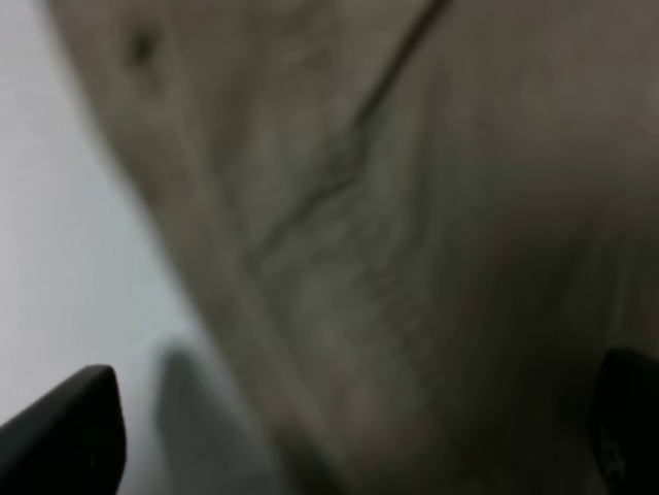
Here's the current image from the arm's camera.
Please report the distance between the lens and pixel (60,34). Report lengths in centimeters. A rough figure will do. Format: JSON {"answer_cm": 13}
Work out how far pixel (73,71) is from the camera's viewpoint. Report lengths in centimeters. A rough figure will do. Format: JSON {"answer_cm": 13}
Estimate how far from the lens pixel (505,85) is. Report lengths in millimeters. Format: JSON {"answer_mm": 140}
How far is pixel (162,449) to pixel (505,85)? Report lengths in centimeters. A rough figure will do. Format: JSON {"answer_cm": 11}
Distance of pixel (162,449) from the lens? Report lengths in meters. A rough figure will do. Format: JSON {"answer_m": 0.13}
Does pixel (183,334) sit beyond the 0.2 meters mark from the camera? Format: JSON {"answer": false}
